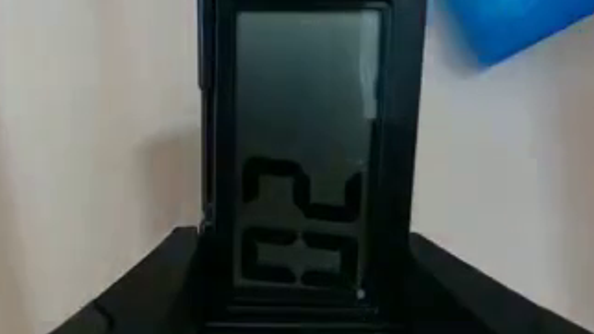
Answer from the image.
For point (95, 59) versus the black flat rectangle at (310, 152), closer to the camera is the black flat rectangle at (310, 152).
The estimated distance from point (286, 248) to the black flat rectangle at (310, 152) is 16 millimetres.
Comparing point (530, 168) and point (425, 299), the more distant object is point (530, 168).
The photo places point (34, 23) at a depth of 205 millimetres.
Point (67, 235) lies at roughly 214 millimetres from the camera.
The z-distance from the camera to point (286, 248) is 98 millimetres.
The distance from the camera to point (574, 183) is 198 millimetres.
